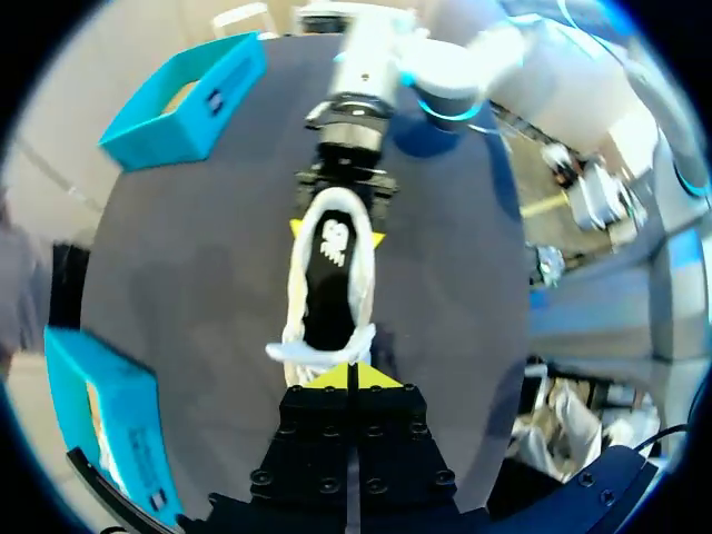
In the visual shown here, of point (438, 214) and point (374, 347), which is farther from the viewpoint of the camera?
point (438, 214)

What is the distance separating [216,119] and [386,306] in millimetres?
479

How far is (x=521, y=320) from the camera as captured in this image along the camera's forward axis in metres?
0.336

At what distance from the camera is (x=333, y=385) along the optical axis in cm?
9.3

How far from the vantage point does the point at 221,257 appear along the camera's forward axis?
32.0 centimetres

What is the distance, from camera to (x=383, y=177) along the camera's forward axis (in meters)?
0.273

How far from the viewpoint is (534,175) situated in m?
1.407

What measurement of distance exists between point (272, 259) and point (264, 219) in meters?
0.067

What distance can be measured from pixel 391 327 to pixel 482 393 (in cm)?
19.8

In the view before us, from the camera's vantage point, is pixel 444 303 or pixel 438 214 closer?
pixel 444 303

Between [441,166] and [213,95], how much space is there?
0.465 metres

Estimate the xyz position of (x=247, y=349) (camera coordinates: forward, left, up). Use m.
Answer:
(0.295, 0.150, -0.109)

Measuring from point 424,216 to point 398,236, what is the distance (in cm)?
5.9

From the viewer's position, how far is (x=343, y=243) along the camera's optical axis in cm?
30.0

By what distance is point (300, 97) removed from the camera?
40.8 cm

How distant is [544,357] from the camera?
55.2 cm

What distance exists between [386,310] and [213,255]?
27.7 cm

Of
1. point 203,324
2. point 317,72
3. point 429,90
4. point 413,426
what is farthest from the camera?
point 317,72

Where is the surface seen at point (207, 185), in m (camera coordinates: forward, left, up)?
(0.345, 0.265, 0.158)

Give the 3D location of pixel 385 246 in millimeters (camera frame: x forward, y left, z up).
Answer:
(343, -46, 39)

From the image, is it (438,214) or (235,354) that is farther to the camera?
(438,214)

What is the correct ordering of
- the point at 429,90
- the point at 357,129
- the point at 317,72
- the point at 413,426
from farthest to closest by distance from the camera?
1. the point at 317,72
2. the point at 429,90
3. the point at 357,129
4. the point at 413,426

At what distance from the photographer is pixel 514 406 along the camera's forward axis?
0.301m
